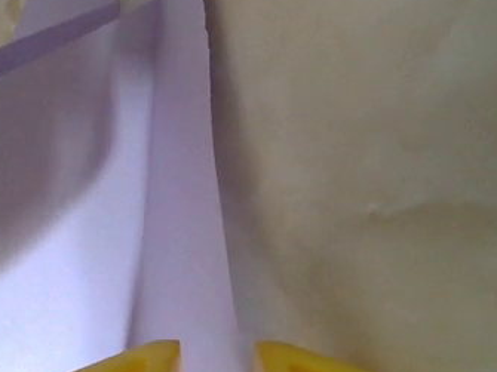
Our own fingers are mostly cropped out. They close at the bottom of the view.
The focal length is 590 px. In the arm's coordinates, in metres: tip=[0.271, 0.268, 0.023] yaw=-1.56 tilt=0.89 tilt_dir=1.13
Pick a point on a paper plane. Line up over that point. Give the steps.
Paper plane: pixel (8, 188)
Spot straight below the gripper: (276, 345)
Offset right in the image ≈ -0.042 m
Offset up in the image ≈ 0.025 m
Image right, in the arm's axes = (cos(yaw), sin(yaw)) = (cos(-1.56), sin(-1.56)) = (0.011, -1.000)
Image up, in the arm's axes = (-sin(yaw), cos(yaw)) = (1.000, 0.011)
Move = offset right * image right + offset up * image up = -0.042 * (0.011, -1.000) + 0.025 * (1.000, 0.011) = (0.025, 0.042) m
Goal = tip + move = (0.271, 0.268) + (0.025, 0.042) = (0.296, 0.310) m
Distance to move = sqrt(0.025^2 + 0.042^2) = 0.049 m
Lined up before the move (within 0.02 m)? 0.049 >= 0.02, so no
